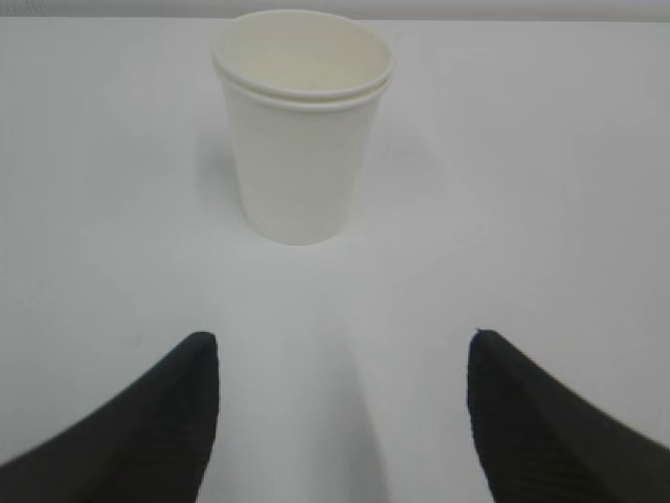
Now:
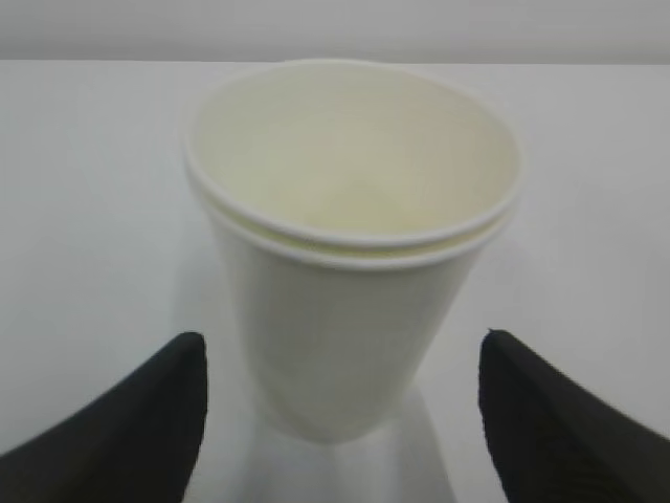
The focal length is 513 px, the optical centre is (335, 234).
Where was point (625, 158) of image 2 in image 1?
[521, 88]
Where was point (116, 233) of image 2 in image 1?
[156, 134]
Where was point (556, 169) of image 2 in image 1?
[468, 96]
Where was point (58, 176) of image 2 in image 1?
[107, 99]
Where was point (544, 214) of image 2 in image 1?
[454, 124]
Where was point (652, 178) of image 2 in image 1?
[538, 102]
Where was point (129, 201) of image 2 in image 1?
[161, 115]
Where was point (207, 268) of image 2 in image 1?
[221, 156]
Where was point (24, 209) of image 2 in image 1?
[89, 119]
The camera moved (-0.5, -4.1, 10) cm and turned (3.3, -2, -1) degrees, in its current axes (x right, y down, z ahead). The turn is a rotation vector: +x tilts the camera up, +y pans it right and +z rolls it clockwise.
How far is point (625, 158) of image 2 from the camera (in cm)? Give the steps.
Same point in image 1: (521, 88)
Lens distortion: small
Without the rotation = (521, 88) rotated by (-3.3, 2, 1) degrees = (541, 121)
Disparity in x = 541 - 625 = -84 px
Pixels from centre = 541 - 335 = 206 px
Depth = (focal length · move right - pixels from centre · move ahead) / disparity = (513 · (-0.5) - 206 · 10) / (-84) = (-256.5 - 2060) / (-84) = -2316.5 / (-84) = 27.6 cm
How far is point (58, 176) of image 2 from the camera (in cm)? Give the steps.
Same point in image 1: (107, 99)
Lens distortion: small
Without the rotation = (107, 99) rotated by (-3.3, 2, 1) degrees = (133, 128)
Disparity in x = 133 - 58 = 75 px
Pixels from centre = 133 - 335 = -202 px
Depth = (focal length · move right - pixels from centre · move ahead) / disparity = (513 · (-0.5) - (-202) · 10) / 75 = (-256.5 - (-2020)) / 75 = 1763.5 / 75 = 23.5 cm
